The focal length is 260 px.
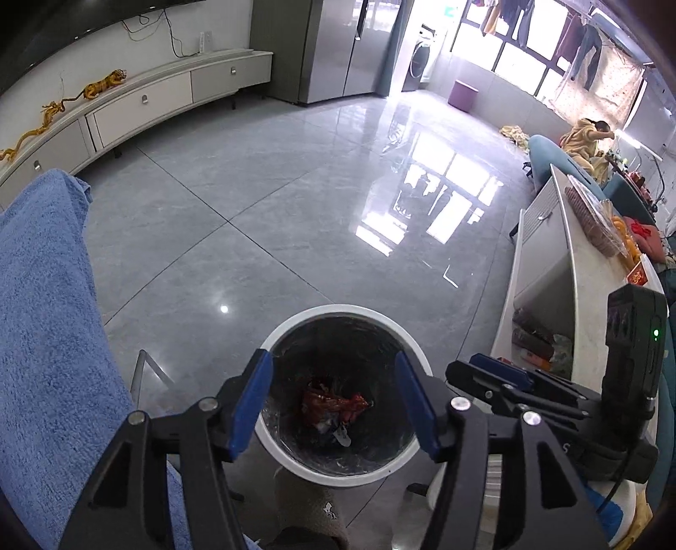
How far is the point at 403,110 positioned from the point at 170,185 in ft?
6.045

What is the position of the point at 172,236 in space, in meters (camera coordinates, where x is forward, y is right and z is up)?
(0.701, -0.518, 0.156)

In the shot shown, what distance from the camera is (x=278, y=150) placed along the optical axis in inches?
40.96

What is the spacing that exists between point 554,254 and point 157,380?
3.320 feet

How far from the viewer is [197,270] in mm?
655

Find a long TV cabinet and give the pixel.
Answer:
[139, 102]

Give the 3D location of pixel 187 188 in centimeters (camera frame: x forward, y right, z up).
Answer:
(83.0, -56.3, 37.1)

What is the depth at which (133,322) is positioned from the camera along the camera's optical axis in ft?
1.754

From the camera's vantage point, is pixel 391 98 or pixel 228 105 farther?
pixel 391 98

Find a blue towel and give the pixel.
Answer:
[42,296]

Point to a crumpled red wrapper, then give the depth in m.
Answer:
[333, 405], 0.430 m

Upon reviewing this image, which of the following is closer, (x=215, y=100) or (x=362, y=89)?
(x=215, y=100)

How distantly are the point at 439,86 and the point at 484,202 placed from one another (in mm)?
2692

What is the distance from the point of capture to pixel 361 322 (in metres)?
0.379

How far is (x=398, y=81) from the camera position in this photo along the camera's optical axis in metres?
1.807

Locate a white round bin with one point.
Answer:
(338, 309)

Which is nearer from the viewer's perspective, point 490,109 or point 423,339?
point 423,339

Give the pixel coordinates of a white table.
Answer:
(571, 275)

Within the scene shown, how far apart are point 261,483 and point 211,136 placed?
1.425 meters

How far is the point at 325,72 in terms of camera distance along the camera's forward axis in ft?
4.062

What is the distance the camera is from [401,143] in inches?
51.79

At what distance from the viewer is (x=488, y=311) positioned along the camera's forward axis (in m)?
0.749
